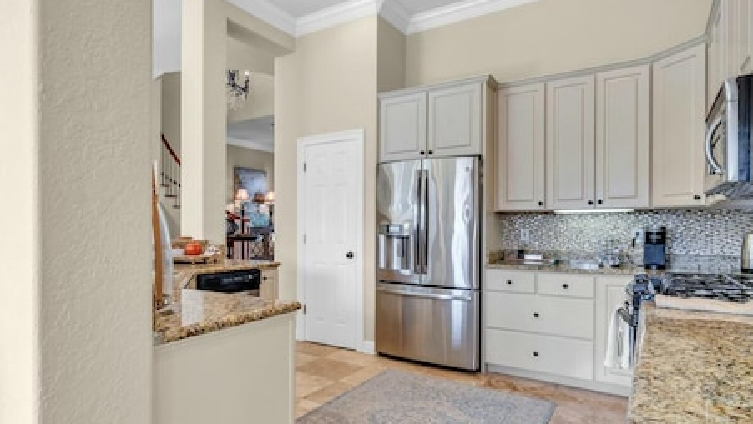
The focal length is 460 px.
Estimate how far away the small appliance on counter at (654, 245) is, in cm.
339.3
